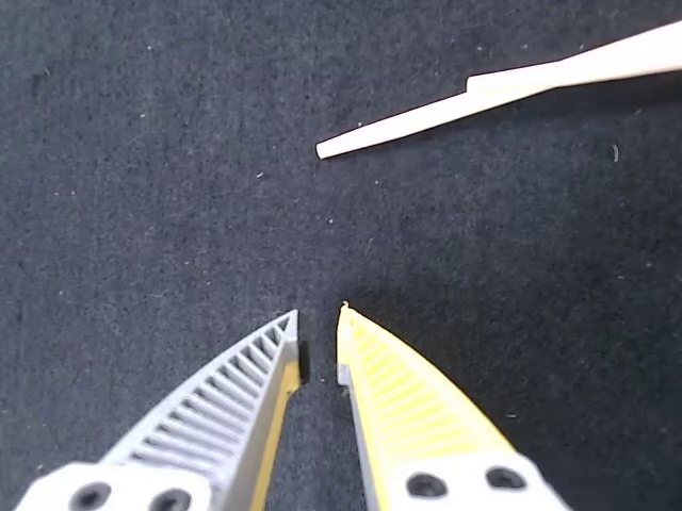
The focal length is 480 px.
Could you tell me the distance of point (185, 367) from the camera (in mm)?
142

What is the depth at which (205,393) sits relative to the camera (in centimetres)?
9.6

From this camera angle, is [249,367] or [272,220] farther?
[272,220]

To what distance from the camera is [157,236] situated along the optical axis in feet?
0.477

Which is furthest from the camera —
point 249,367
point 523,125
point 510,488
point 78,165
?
point 78,165

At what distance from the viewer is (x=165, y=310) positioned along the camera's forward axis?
0.144 m

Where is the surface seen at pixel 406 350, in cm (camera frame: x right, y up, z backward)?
(1.7, -2.3, -10.8)

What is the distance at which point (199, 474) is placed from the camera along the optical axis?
76 millimetres

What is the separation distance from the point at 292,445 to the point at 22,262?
102 mm

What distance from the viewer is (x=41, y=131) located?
155 mm

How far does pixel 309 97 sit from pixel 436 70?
35 mm

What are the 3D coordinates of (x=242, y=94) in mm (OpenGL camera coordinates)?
(-25, 45, -141)

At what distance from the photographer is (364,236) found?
0.133 metres

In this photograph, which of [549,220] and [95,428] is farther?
[95,428]

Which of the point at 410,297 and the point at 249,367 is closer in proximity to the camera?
the point at 249,367

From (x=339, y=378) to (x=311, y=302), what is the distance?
0.027 meters

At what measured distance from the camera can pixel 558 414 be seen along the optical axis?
0.122 meters

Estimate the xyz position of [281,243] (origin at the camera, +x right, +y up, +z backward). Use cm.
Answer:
(-1.3, 0.2, -13.7)

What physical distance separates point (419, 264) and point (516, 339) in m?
0.031

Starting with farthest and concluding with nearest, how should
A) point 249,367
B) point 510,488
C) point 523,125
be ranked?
point 523,125 → point 249,367 → point 510,488

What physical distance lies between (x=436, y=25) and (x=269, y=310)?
0.090 meters

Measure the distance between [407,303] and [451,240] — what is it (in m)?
0.021

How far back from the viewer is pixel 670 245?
0.386 ft
